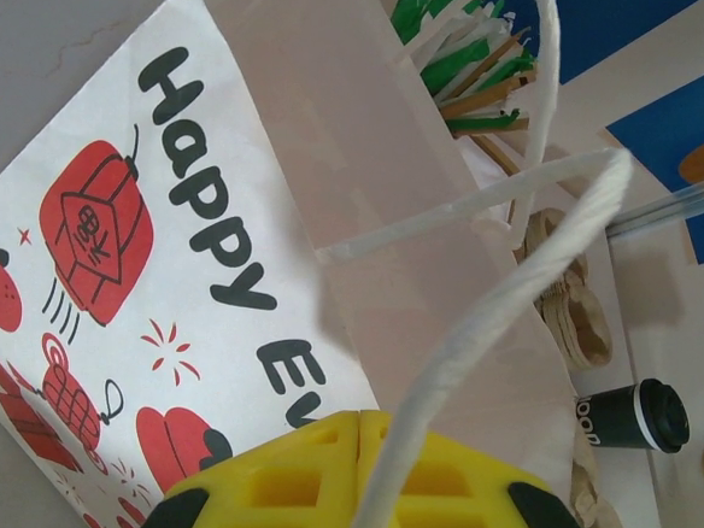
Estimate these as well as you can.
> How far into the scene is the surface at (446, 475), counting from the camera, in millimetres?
The surface at (446, 475) sits about 72 millimetres away.
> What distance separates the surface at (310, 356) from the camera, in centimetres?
It's roughly 12.0 centimetres from the lens.
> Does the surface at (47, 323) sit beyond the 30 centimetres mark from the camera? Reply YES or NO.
NO
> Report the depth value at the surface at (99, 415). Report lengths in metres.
I'd estimate 0.178 metres.
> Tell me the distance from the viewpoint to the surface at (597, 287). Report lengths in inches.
33.3 inches.
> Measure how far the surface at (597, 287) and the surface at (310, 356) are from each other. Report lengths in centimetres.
About 85.4 centimetres, straight-line.
